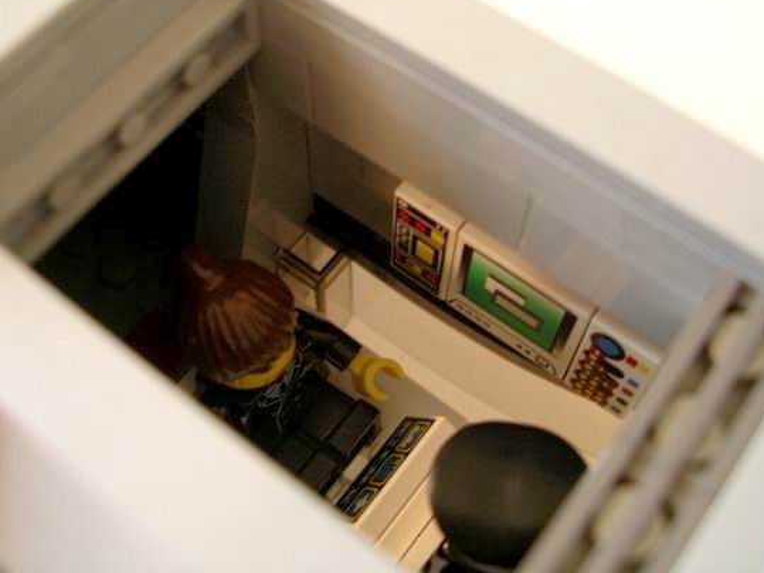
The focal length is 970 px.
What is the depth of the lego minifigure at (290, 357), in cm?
11.4
